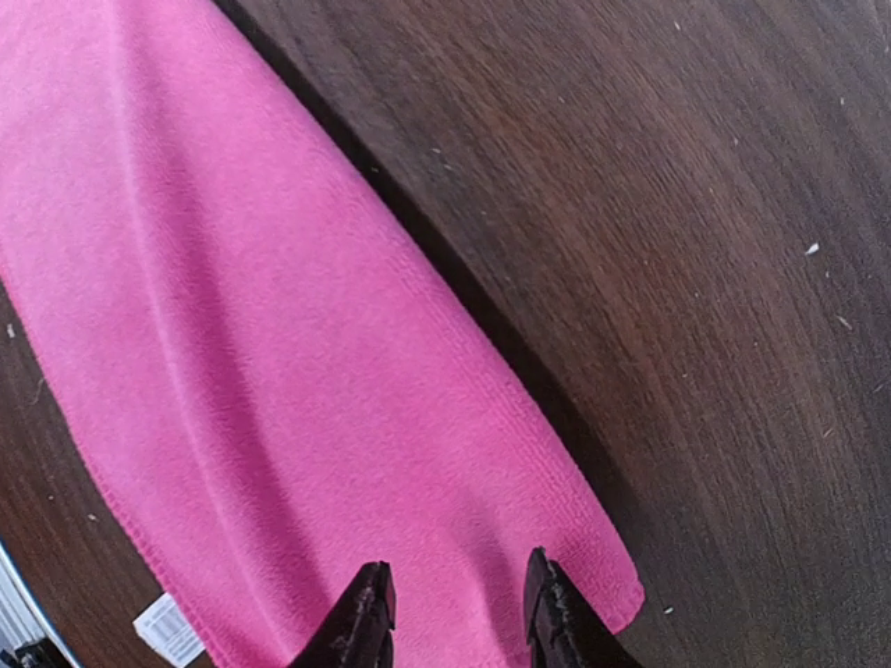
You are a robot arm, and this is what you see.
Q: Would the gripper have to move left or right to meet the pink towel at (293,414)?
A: left
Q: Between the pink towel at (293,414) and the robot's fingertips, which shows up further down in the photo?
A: The robot's fingertips
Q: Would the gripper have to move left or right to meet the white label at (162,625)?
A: left
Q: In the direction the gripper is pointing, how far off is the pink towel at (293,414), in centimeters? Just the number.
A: 3.7
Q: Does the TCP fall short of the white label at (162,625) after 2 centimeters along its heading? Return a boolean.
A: False
